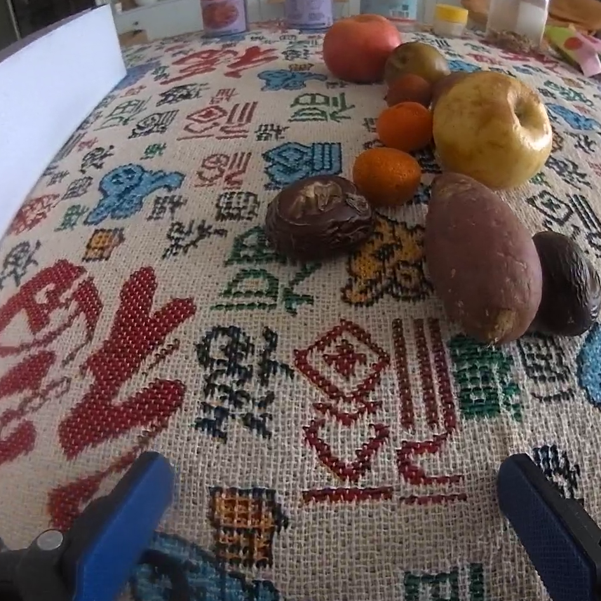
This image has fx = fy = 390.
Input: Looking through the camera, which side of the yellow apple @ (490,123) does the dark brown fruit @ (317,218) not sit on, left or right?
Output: right
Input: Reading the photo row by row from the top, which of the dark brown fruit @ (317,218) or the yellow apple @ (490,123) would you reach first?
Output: the yellow apple
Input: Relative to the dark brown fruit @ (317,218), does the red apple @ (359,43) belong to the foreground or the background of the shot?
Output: the background
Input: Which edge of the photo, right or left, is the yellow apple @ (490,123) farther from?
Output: left
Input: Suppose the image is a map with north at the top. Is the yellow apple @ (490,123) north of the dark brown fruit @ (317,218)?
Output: yes
